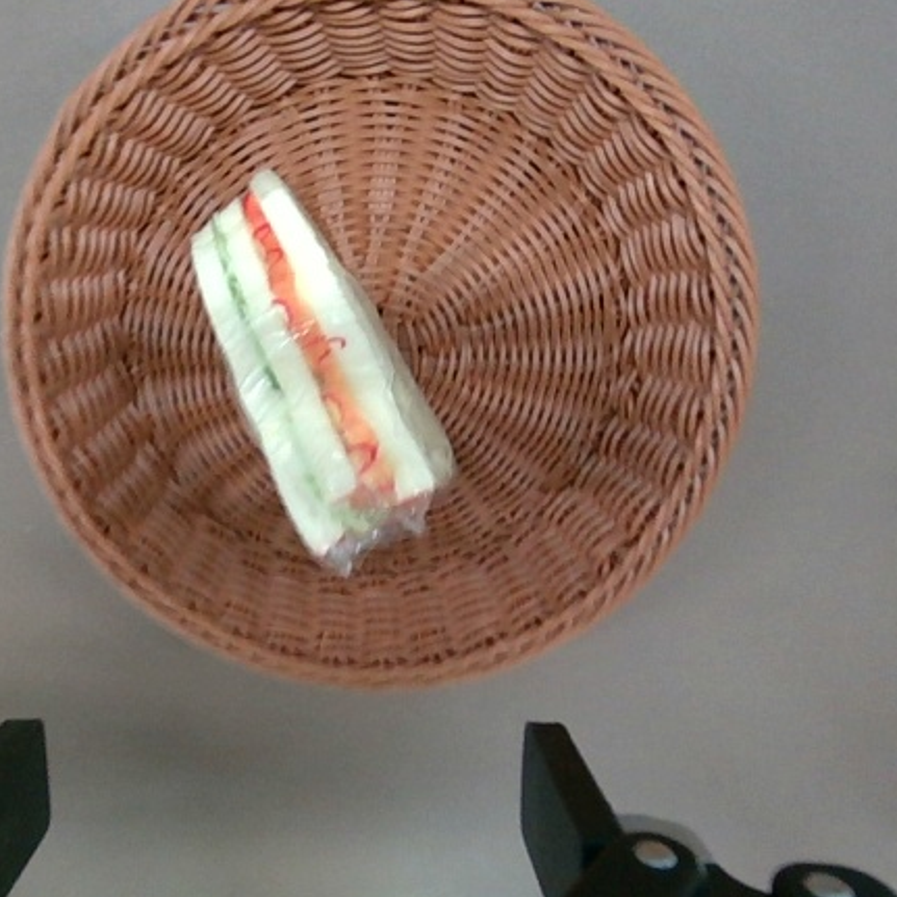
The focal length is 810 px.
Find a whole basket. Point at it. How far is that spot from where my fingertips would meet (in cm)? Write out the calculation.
Where the fingertips would meet: pixel (291, 733), depth ~ 16.3 cm
Whole basket: pixel (596, 379), depth ~ 35.5 cm
Ahead = object depth - fingertip depth = 35.5 - 16.3 = 19.2 cm
Right of the fingertips ~ 12.0 cm
Down from the fingertips ~ -9.4 cm
Distance = sqrt(ahead**2 + right**2 + down**2) = sqrt(19.2**2 + 12.0**2 + (-9.4)**2) = 24.5 cm
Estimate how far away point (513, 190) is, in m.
0.328
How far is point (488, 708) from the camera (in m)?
0.433
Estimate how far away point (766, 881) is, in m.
0.470
